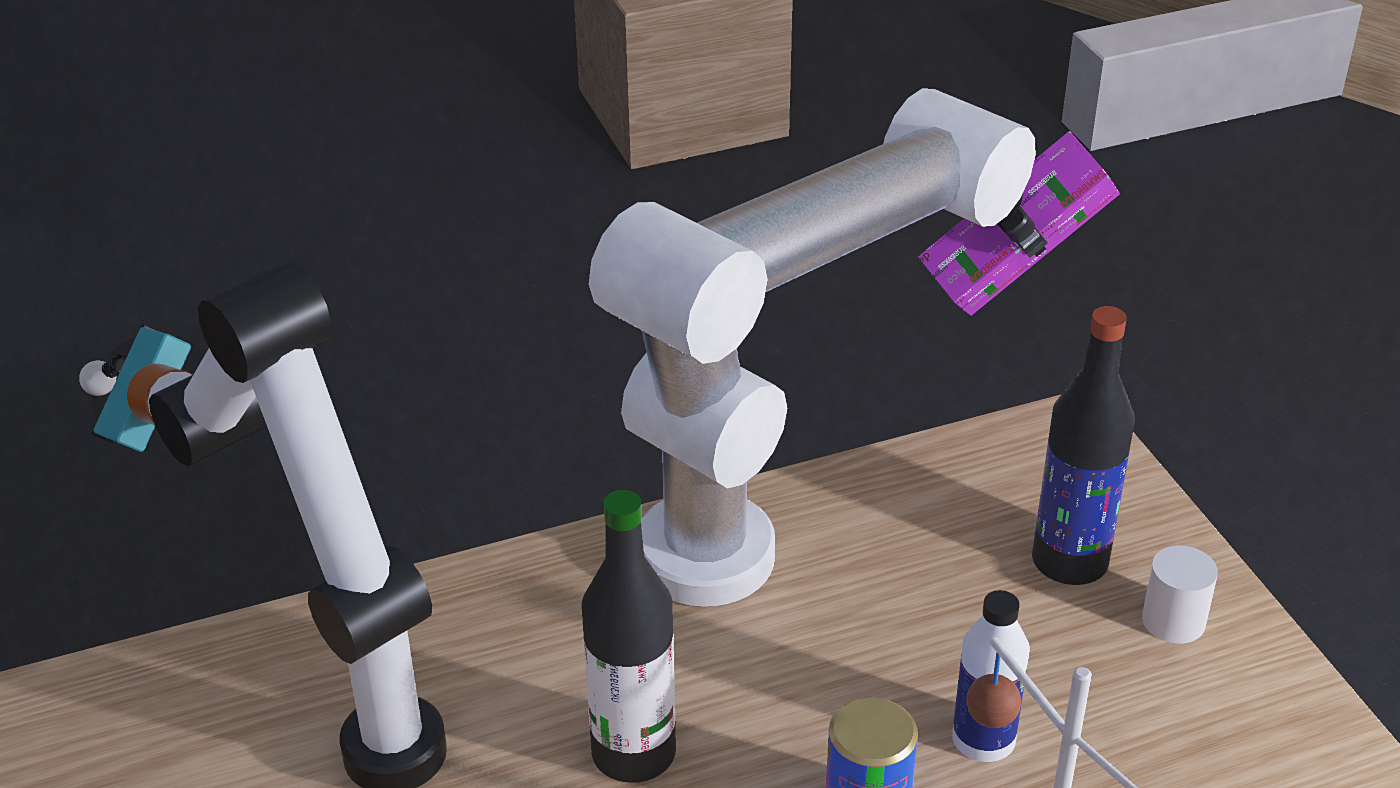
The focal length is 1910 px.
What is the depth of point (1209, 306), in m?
3.420
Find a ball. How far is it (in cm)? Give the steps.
Location: (993, 701)
Edge pixels: (967, 701), (1020, 701)
Apparent size = 1020 − 967 = 53 px
Real size ≈ 4.1 cm
Depth = focal length × real size ÷ apparent size = 1910 × 4.1 ÷ 53 = 147.8 cm
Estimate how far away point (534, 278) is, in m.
3.502
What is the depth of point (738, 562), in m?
1.843
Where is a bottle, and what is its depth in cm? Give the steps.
Location: (629, 653)
Edge pixels: (584, 637), (672, 635)
Apparent size = √((672 − 584)² + (637 − 635)²) = 88 px
Real size ≈ 7.3 cm
Depth = focal length × real size ÷ apparent size = 1910 × 7.3 ÷ 88 = 158.4 cm
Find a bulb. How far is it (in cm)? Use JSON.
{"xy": [100, 376], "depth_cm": 186.5}
